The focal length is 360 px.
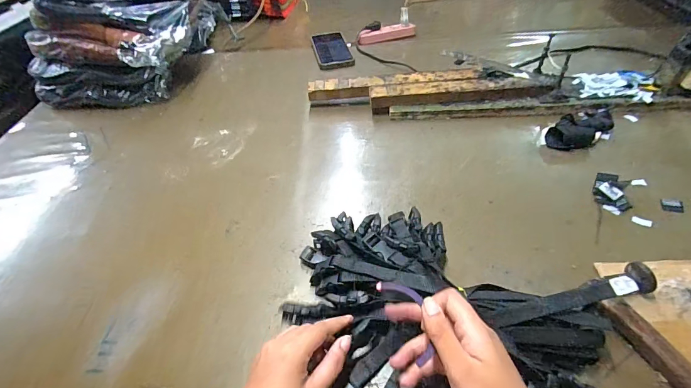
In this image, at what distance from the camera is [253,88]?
120.4 cm

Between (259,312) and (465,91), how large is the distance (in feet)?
1.632

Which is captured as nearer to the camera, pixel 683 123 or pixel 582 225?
pixel 582 225

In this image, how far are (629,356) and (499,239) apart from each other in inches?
6.59

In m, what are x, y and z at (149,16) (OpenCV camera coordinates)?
(-0.368, -0.334, 0.673)

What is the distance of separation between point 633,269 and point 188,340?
1.586ft

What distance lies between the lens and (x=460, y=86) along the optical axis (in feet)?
2.113

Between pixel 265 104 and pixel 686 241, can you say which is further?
pixel 265 104

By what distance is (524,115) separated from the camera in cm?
64.0

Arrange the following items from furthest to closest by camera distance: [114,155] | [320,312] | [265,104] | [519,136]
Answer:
[265,104] > [114,155] > [519,136] > [320,312]

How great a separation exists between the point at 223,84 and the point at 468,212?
33.47 inches

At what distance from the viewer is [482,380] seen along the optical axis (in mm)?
257

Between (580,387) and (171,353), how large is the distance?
39.7 cm

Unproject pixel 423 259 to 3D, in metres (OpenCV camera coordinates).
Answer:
(0.086, 0.072, 0.396)

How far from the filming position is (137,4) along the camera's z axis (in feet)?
2.202

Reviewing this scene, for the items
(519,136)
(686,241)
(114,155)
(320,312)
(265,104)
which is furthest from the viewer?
(265,104)

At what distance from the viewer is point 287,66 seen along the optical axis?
4.235ft

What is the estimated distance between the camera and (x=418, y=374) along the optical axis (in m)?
0.306

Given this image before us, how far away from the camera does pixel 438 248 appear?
1.395 ft

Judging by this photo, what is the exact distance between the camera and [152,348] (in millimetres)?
388

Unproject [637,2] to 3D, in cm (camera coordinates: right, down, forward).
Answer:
(82.8, -54.3, 101.6)

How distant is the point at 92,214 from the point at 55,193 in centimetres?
7.9

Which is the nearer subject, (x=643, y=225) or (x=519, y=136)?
(x=643, y=225)
